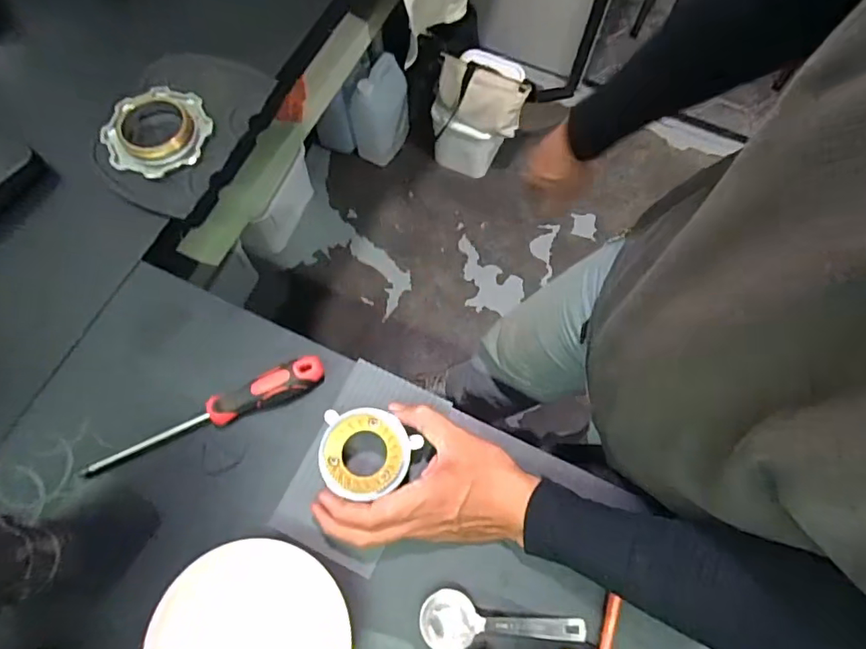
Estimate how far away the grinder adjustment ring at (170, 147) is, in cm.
57.1
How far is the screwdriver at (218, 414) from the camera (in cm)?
46.8
